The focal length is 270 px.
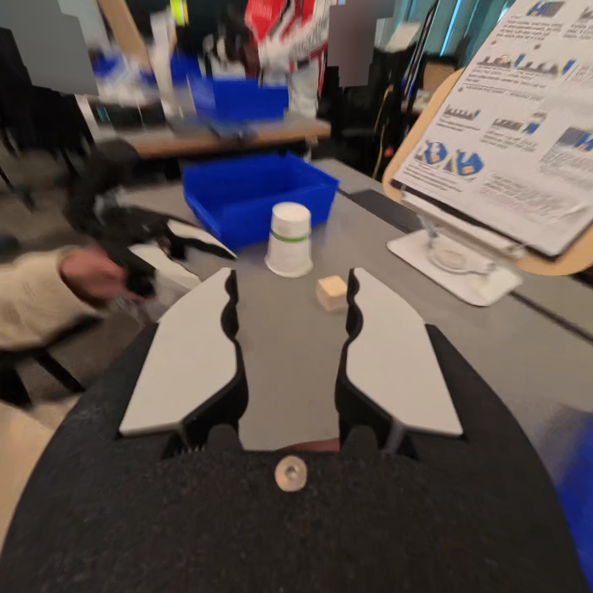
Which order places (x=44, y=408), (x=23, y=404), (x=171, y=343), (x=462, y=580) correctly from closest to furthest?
1. (x=462, y=580)
2. (x=171, y=343)
3. (x=44, y=408)
4. (x=23, y=404)

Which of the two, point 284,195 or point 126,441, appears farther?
point 284,195

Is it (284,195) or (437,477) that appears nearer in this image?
(437,477)

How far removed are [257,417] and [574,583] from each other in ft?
1.002

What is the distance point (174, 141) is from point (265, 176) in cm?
27.8

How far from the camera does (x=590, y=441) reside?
0.285 m

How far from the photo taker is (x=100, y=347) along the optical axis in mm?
1212

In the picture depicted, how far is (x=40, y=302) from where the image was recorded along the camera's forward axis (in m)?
0.332

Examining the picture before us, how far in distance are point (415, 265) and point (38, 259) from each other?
1.988ft

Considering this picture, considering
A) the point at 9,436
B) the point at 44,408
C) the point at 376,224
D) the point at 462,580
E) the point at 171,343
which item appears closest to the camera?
the point at 462,580

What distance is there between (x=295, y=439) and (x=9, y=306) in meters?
0.384

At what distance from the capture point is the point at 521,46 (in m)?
0.389

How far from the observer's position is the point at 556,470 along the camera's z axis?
29.7 centimetres

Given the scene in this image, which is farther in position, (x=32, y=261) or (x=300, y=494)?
(x=32, y=261)

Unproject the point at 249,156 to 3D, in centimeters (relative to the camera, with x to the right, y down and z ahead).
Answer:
(-16.0, -48.6, 90.9)

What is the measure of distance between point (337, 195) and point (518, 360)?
585 millimetres

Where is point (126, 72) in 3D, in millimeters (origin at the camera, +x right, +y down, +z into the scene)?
(-657, -868, 1002)

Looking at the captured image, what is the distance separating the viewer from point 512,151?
1.268 feet

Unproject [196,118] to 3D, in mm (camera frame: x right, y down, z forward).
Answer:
(-321, -576, 841)

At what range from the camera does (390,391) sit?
0.070m

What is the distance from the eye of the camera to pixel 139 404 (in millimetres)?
65

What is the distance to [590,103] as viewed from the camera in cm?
33.7

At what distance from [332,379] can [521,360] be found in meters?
0.290
